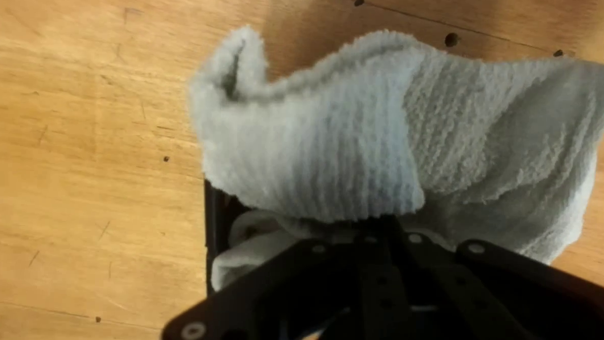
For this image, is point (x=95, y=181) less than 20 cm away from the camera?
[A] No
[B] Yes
A
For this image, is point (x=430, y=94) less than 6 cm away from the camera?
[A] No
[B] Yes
A
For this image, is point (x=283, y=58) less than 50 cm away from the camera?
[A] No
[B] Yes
B
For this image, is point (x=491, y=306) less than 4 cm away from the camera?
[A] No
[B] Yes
A
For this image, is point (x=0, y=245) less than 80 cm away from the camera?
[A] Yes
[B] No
A
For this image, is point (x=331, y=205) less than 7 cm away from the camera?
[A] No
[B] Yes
A
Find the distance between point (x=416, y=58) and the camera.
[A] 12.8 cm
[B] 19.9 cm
A
